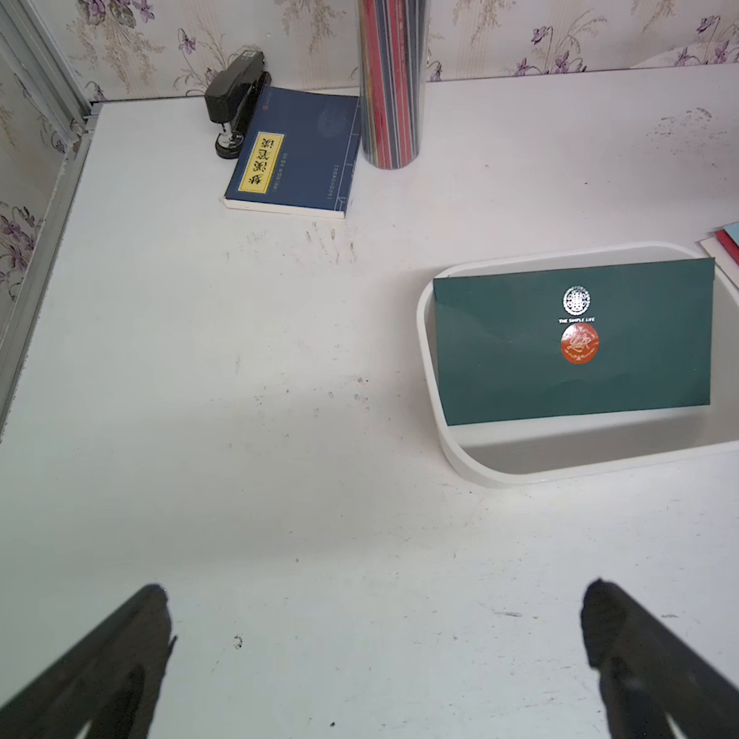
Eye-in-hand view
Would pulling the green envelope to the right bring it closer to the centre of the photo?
no
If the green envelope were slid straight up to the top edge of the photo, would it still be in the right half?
yes
